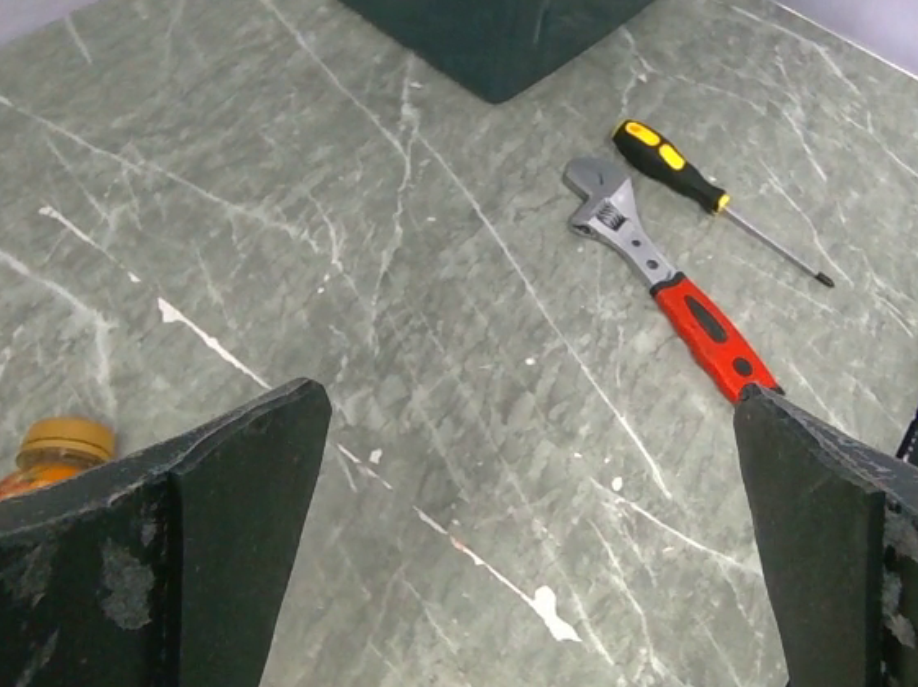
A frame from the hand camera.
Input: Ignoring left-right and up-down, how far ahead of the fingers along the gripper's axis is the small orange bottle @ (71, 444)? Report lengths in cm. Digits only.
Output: 8.6
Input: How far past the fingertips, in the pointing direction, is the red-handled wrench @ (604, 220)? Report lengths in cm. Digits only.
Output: 29.4
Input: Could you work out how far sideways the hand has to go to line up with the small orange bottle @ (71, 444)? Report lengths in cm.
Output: left 23.7
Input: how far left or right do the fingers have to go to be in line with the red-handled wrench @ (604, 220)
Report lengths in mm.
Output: right 37
